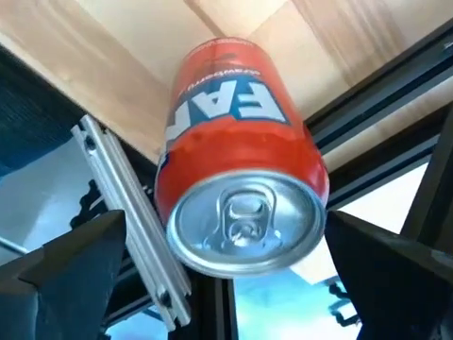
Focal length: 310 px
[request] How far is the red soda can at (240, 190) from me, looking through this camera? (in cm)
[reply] 10.6 cm
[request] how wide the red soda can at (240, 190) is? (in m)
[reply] 0.063 m
